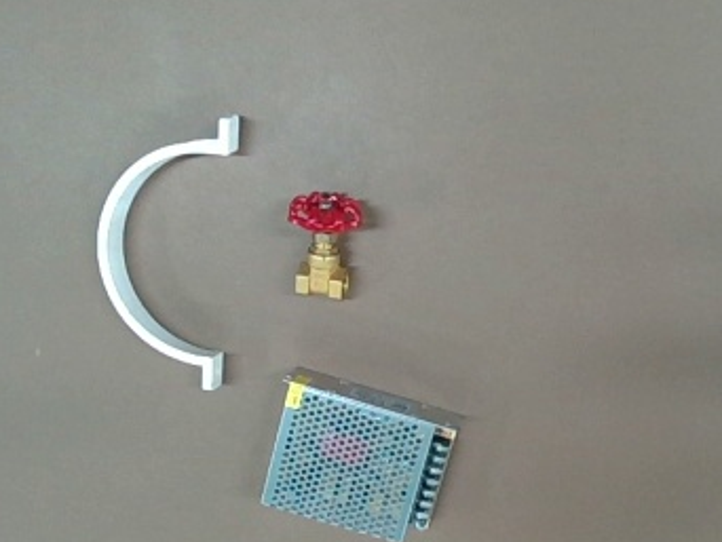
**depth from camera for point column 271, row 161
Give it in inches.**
24.2 in, roughly.

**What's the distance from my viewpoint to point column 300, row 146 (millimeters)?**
Maybe 609 mm.

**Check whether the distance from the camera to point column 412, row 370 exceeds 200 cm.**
no

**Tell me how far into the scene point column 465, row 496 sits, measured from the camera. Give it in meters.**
I'd say 0.622 m.

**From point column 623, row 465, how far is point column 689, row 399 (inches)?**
Close to 2.8 in.

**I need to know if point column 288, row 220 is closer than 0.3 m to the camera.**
no

